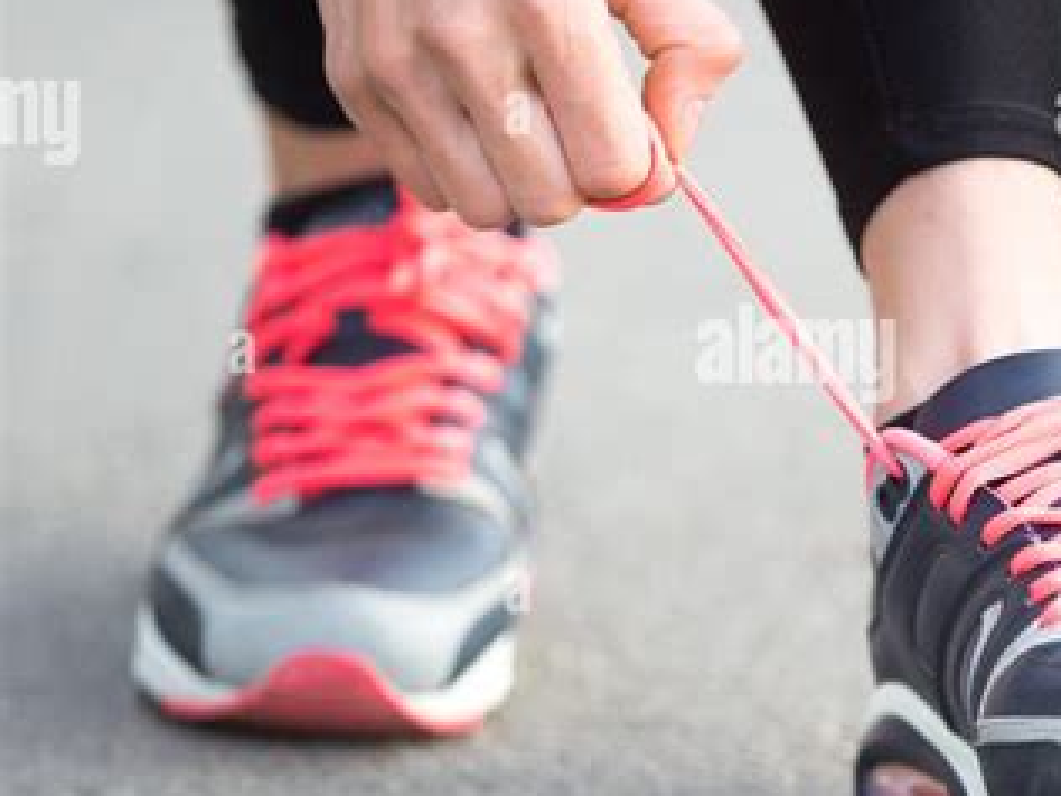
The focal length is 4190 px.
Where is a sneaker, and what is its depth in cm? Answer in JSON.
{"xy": [364, 481], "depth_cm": 149.9}
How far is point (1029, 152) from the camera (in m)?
1.29
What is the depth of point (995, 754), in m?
1.21
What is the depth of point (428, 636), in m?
1.45
